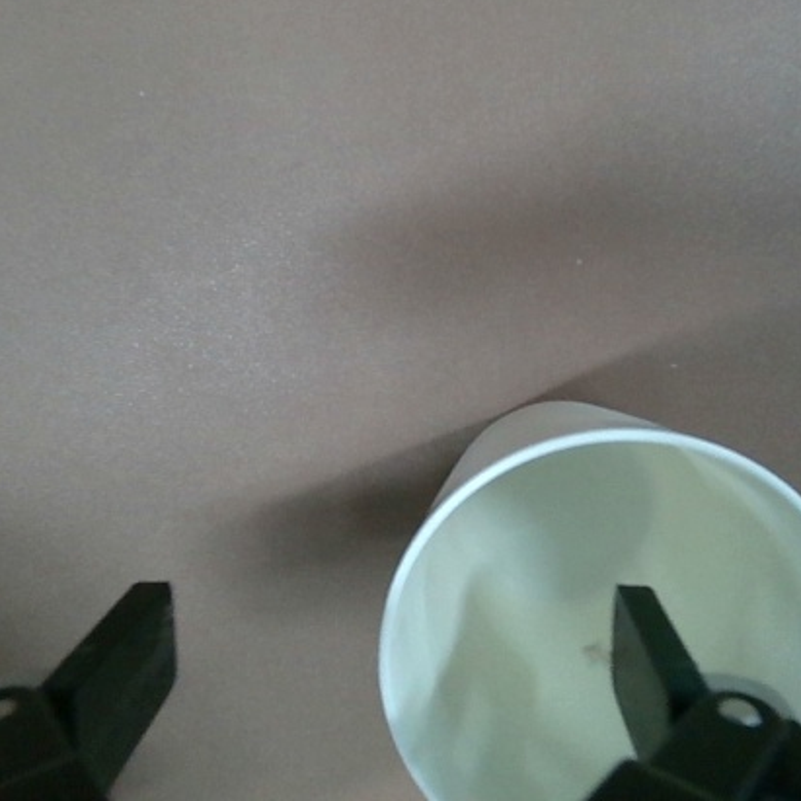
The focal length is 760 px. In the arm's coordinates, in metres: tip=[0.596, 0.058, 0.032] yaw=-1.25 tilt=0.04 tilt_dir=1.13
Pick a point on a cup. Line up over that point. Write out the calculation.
Cup: pixel (575, 499)
Going straight down, the gripper lands at: (393, 627)
Offset right in the picture: about 0.045 m
Offset up in the picture: about 0.018 m
Picture right, in the arm's axes = (cos(yaw), sin(yaw)) = (cos(-1.25), sin(-1.25)) = (0.315, -0.949)
Picture up, in the arm's axes = (-sin(yaw), cos(yaw)) = (0.949, 0.315)
Move = offset right * picture right + offset up * picture up = 0.045 * (0.315, -0.949) + 0.018 * (0.949, 0.315) = (0.031, -0.037) m
New position = tip + move = (0.596, 0.058) + (0.031, -0.037) = (0.627, 0.021) m
Distance to move = sqrt(0.031^2 + (-0.037)^2) = 0.048 m
Lined up to begin with (within 0.02 m)? 0.048 >= 0.02, so no
